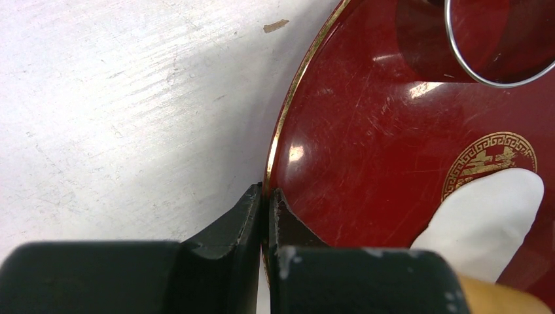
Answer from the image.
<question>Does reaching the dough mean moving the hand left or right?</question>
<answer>right</answer>
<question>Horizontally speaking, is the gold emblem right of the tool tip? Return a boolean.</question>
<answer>True</answer>
